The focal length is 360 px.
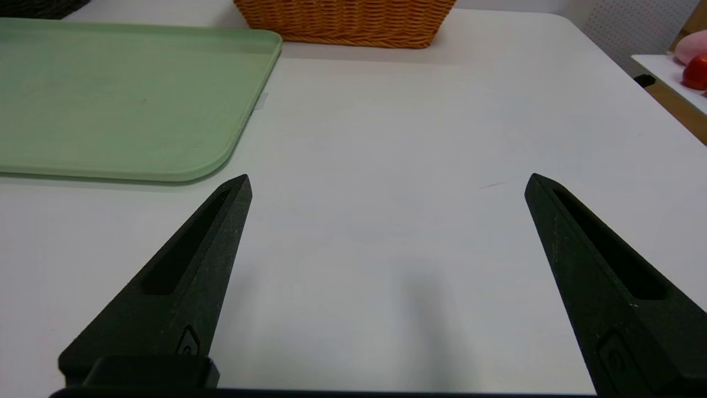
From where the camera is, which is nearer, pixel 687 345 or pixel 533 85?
pixel 687 345

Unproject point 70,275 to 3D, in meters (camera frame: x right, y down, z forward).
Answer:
(-0.161, 0.040, 0.201)

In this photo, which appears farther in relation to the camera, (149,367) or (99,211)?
(99,211)

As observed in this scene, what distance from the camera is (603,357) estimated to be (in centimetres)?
8.4

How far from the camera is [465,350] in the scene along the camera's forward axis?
17.7cm

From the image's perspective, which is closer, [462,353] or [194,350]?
[194,350]

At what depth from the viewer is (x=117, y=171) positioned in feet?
0.841

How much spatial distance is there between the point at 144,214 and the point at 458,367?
0.212 meters

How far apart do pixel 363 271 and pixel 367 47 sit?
0.334 metres

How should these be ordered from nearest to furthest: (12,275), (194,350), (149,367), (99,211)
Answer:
(149,367) < (194,350) < (12,275) < (99,211)

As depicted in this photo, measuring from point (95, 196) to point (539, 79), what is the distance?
437 mm

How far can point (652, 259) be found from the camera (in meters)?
0.223

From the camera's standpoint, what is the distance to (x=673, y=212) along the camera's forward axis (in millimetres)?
254

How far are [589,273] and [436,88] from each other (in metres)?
0.321

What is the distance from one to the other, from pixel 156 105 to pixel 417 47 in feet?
0.999

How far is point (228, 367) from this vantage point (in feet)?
0.551

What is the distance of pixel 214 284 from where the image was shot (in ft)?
0.316

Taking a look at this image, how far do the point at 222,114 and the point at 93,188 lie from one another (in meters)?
0.120

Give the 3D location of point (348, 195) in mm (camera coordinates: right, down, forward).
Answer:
(-6, -6, 255)

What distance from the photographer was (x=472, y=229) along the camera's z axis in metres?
0.236

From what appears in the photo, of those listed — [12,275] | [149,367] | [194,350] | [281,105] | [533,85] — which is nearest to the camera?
[149,367]

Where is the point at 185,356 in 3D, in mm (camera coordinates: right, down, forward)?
(-30, 27, 63)

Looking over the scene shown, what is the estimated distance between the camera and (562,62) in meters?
0.436
